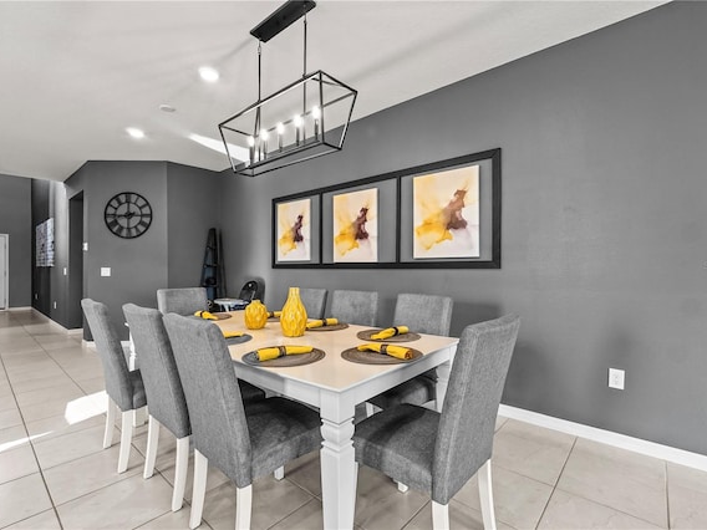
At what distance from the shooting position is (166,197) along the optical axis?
4.95m

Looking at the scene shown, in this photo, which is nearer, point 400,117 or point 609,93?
point 609,93

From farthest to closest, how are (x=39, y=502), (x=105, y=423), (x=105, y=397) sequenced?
1. (x=105, y=397)
2. (x=105, y=423)
3. (x=39, y=502)

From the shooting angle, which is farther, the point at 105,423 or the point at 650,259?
the point at 105,423

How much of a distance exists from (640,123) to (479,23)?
3.69 ft

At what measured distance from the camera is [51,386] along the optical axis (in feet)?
10.9

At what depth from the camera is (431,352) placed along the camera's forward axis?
5.56 feet

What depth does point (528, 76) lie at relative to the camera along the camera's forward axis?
2.59m

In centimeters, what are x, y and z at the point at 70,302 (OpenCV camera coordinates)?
(-452, 60, 576)

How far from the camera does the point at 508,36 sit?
92.1 inches

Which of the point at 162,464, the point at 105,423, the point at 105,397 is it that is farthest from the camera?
the point at 105,397

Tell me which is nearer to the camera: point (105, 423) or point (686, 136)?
point (686, 136)

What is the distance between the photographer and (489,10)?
2090 millimetres

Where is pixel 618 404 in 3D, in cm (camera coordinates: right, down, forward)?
(161, 85, 223)

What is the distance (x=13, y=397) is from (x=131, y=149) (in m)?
2.92

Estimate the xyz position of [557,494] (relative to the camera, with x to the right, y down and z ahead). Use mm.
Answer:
(979, 1104, 1762)

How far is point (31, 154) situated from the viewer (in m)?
4.61

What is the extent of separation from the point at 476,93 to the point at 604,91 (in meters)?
0.86

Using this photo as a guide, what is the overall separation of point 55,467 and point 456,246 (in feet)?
9.58

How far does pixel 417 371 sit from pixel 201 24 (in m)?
2.30

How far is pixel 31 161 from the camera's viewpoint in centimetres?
488

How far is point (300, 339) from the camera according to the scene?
2.03m

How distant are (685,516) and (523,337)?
117 centimetres
